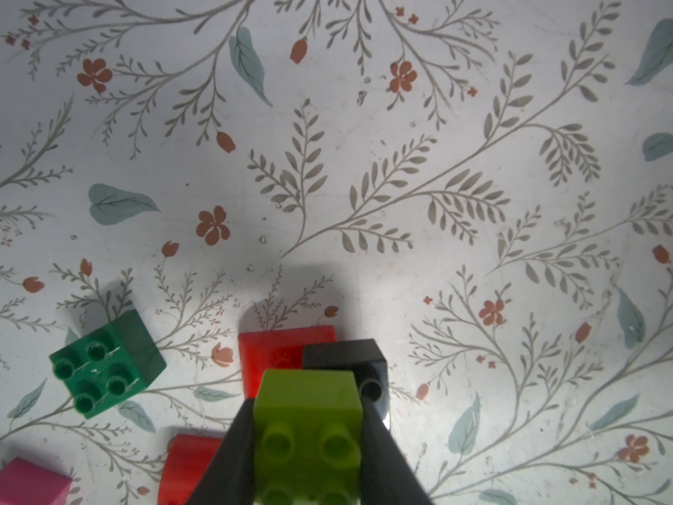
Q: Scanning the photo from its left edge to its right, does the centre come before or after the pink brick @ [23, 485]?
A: After
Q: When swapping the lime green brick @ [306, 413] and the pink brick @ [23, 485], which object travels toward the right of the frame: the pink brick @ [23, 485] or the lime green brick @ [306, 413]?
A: The pink brick
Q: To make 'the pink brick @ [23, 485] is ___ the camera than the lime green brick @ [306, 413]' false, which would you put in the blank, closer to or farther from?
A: Closer to
